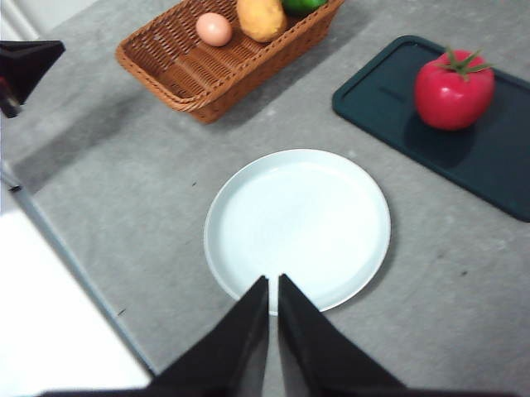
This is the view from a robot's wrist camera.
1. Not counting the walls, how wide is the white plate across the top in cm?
17
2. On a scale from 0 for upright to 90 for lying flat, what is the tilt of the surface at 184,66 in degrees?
89
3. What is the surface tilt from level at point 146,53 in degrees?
78
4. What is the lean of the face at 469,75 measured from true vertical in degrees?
79
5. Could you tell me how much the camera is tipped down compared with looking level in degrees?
57
